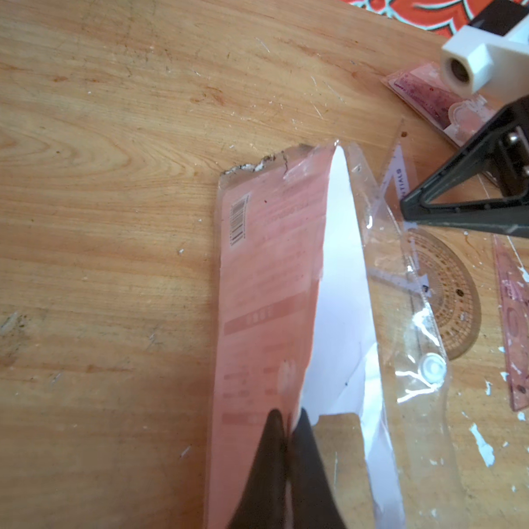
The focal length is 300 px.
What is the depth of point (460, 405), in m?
0.180
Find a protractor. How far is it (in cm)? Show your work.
Position in the image: (452, 292)
Edge pixels: (430, 234), (470, 347)
Apparent span = √((470 − 430)² + (347 − 234)²) = 120 px
True span ≈ 8.3 cm
Depth = focal length × true span / apparent span = 300 × 8.3 / 120 = 20.8 cm
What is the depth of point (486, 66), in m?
0.190
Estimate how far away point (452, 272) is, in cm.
22.6
